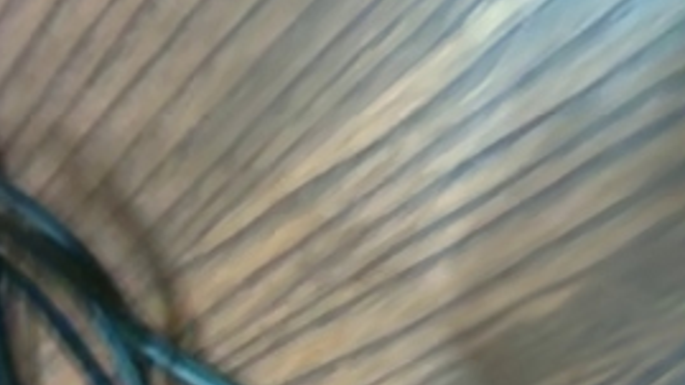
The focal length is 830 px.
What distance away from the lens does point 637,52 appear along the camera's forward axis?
0.145 metres

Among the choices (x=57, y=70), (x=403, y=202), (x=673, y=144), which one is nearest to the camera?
(x=673, y=144)

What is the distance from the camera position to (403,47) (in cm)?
16.6

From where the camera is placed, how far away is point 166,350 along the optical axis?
0.205 meters

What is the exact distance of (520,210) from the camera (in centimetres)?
16.0

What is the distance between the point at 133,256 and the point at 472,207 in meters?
0.085

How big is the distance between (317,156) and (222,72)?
0.090 ft

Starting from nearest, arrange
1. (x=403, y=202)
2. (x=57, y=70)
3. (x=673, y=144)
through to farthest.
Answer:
(x=673, y=144) < (x=403, y=202) < (x=57, y=70)

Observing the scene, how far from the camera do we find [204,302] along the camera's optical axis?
19.9cm

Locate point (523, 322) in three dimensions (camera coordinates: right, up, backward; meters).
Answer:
(0.037, -0.026, -0.164)

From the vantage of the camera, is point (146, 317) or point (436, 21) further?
point (146, 317)

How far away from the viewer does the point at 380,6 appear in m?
0.167

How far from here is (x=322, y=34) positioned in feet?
0.569

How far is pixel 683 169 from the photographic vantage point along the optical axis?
0.474 feet

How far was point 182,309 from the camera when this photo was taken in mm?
202

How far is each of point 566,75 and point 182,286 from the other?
0.334 feet

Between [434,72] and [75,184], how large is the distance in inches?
3.69

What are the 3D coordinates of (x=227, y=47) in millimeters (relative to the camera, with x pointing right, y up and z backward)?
(-23, 30, -184)

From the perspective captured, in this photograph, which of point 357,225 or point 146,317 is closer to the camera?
point 357,225

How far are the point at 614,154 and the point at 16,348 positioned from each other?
160 millimetres

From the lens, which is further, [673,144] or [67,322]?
[67,322]

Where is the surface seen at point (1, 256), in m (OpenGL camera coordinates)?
(-0.078, -0.016, -0.214)

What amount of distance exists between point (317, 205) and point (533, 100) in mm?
52
